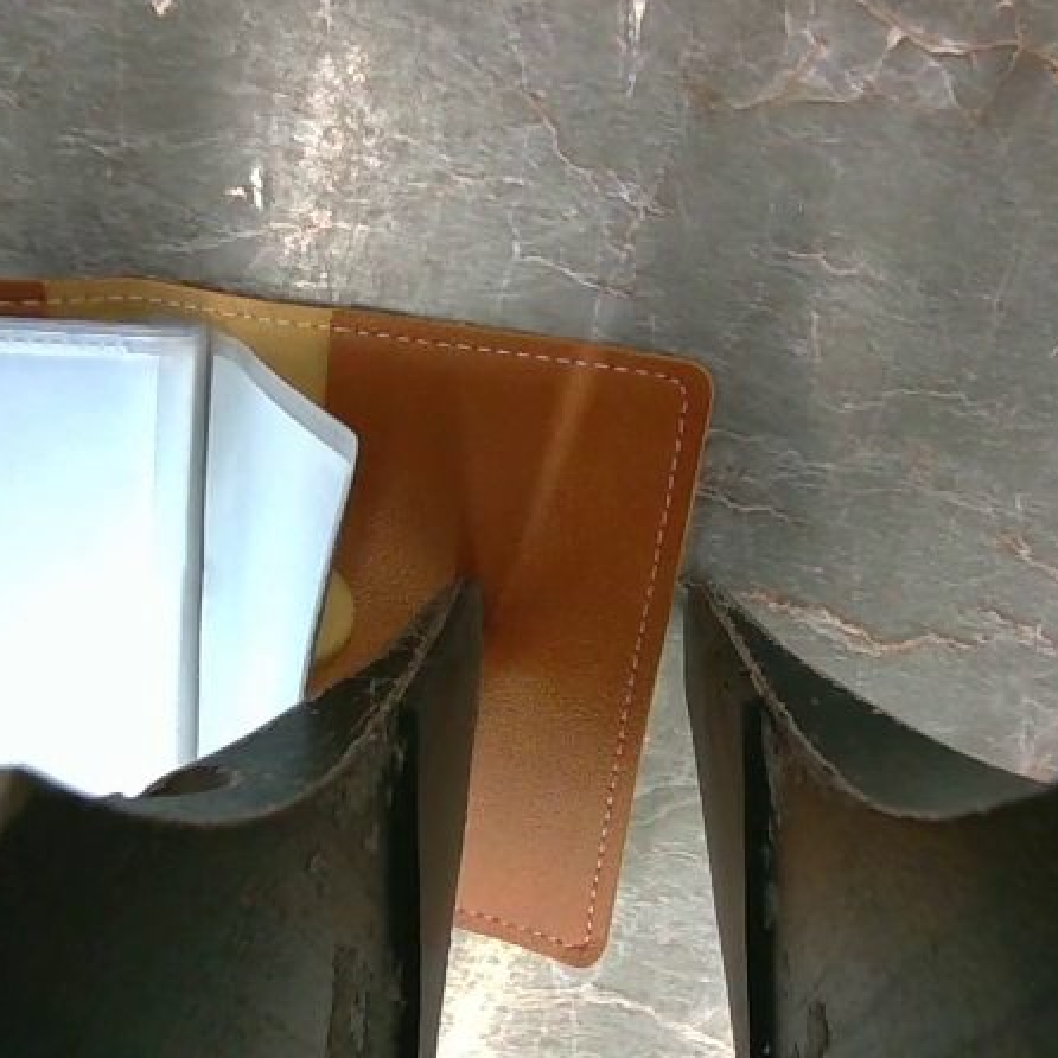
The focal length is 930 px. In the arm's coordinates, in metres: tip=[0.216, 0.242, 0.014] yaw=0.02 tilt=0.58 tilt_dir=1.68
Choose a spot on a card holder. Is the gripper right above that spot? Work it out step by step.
Card holder: pixel (527, 466)
Spot straight below the gripper: (582, 589)
Error right in the picture: about -0.009 m
Error up in the picture: about 0.022 m
Picture right, in the arm's axes = (cos(yaw), sin(yaw)) = (cos(0.02), sin(0.02)) = (1.000, 0.020)
Picture up, in the arm's axes = (-sin(yaw), cos(yaw)) = (-0.020, 1.000)
Move = error right * picture right + error up * picture up = -0.009 * (1.000, 0.020) + 0.022 * (-0.020, 1.000) = (-0.009, 0.022) m
New position = tip + move = (0.216, 0.242) + (-0.009, 0.022) = (0.207, 0.264) m
Length of the move = sqrt((-0.009)^2 + 0.022^2) = 0.024 m
Lined up (within 0.02 m)? 0.024 >= 0.02, so no
